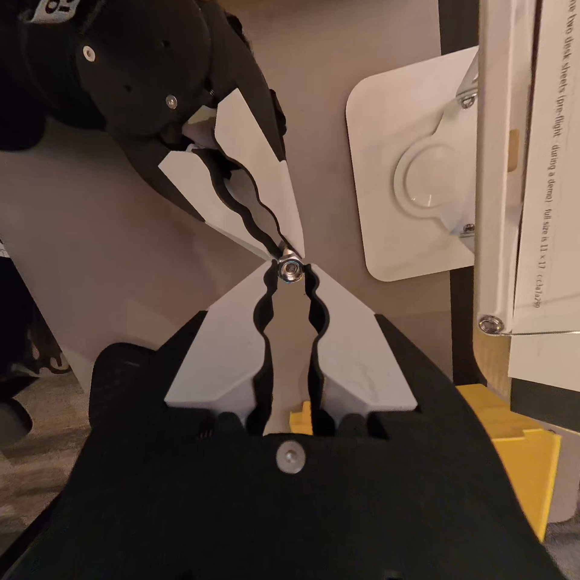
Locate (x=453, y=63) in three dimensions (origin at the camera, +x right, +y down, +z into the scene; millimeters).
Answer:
(168, -232, 250)

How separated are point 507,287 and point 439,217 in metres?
0.184

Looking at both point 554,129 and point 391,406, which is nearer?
point 391,406

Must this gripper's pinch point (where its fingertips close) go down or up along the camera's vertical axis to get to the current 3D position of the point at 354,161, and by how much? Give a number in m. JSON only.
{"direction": "up", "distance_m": 0.134}

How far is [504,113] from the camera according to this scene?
11.3 cm

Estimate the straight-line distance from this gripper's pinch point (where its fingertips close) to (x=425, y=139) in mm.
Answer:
240

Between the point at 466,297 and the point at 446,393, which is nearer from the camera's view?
the point at 446,393

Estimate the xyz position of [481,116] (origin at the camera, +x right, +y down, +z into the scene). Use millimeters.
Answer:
(95, -86, 121)

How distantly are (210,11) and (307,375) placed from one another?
0.370 meters

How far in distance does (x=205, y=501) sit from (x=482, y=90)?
18.8 centimetres

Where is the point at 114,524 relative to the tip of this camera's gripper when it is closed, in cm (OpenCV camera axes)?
(-3.0, 5.4, -11.2)

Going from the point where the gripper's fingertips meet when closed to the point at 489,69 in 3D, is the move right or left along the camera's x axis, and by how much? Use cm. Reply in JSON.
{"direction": "right", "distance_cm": 9.2}

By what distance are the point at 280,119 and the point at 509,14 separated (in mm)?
118

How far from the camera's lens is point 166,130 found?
13.8 centimetres

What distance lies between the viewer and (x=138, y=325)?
0.357 metres

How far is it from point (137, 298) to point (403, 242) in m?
0.367

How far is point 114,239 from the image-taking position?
0.322m

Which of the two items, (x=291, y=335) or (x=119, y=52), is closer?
(x=119, y=52)

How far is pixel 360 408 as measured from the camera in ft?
0.208

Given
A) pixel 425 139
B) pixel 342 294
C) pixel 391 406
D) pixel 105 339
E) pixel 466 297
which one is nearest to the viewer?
pixel 391 406

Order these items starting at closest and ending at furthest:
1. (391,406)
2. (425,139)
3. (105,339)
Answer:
(391,406), (425,139), (105,339)

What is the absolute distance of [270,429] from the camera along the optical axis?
0.401 meters

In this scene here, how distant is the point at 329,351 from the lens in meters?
0.079

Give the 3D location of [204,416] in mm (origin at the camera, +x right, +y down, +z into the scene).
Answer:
(-22, 32, 61)

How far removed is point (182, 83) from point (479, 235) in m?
0.178

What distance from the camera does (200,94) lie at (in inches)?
5.09

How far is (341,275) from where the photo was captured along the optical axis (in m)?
0.323
